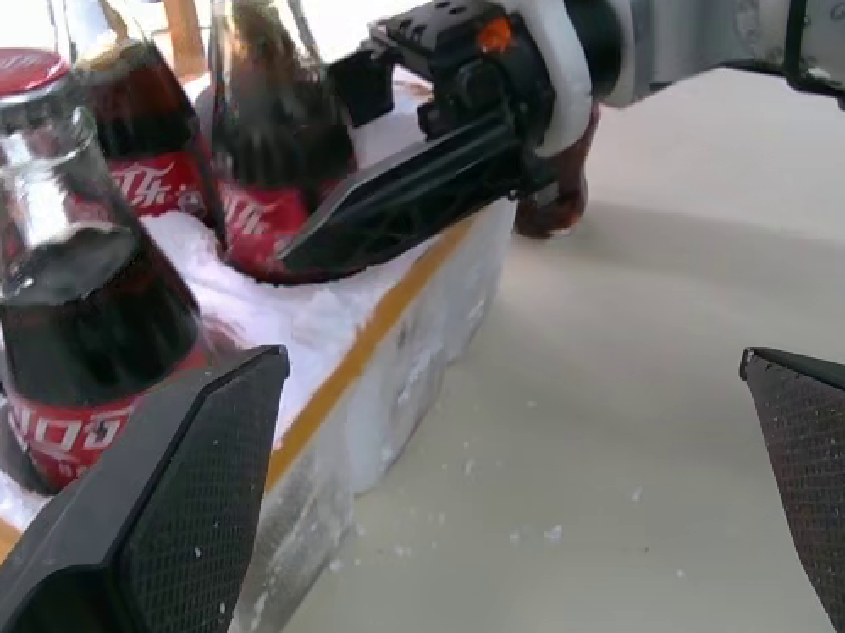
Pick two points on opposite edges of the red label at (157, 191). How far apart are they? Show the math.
Physical size: about 2.0 cm
Edge pixels: (154, 158), (160, 212)
Size in the image = sqrt((160 - 154)^2 + (212 - 158)^2) = 54 px
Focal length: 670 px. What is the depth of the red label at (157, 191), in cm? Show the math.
Depth = focal length * physical size / size in the image = 670 * 2.0 / 54 = 24.8 cm
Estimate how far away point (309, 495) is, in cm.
20.4
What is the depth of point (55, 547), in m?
0.058
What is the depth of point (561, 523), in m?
0.261
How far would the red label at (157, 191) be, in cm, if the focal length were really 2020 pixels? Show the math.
Depth = focal length * physical size / size in the image = 2020 * 2.0 / 54 = 74.8 cm
